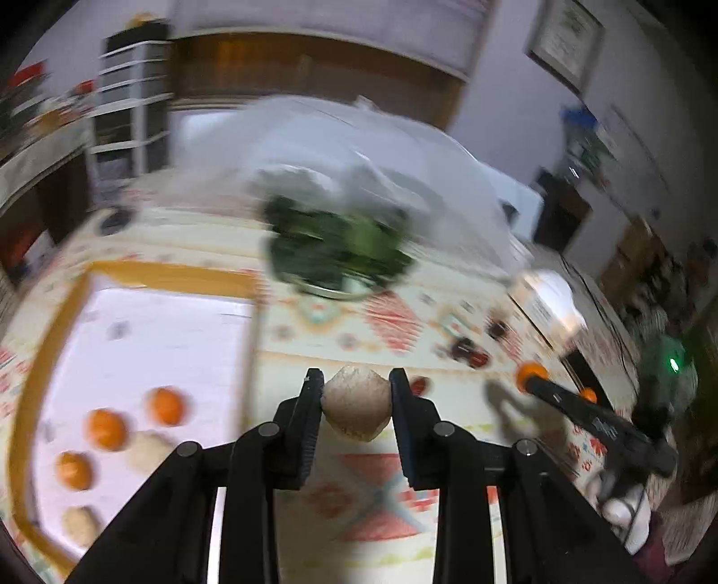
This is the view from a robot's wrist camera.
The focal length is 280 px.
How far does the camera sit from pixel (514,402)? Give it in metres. 0.290 metres
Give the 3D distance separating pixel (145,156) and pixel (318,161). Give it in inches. 43.5 inches
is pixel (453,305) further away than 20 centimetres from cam yes
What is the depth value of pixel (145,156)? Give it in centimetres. 86.7 centimetres
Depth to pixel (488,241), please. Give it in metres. 0.444 metres
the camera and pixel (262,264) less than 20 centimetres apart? no
